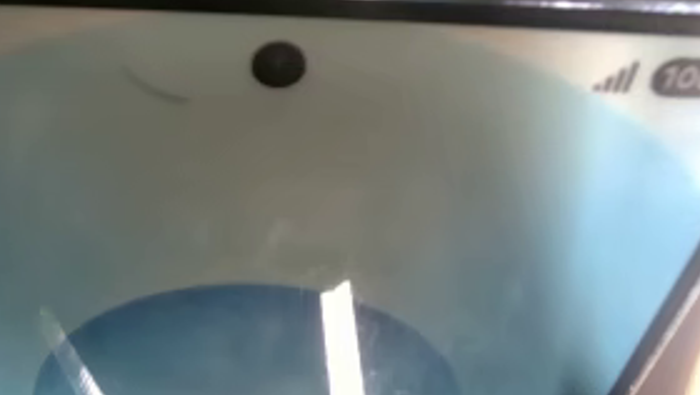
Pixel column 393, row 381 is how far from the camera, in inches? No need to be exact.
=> 3 in.
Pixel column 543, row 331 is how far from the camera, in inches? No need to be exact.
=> 3 in.
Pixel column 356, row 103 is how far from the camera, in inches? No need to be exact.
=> 2 in.
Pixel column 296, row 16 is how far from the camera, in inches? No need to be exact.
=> 2 in.
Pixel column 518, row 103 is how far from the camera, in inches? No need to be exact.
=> 2 in.
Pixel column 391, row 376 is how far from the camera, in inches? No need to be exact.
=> 3 in.
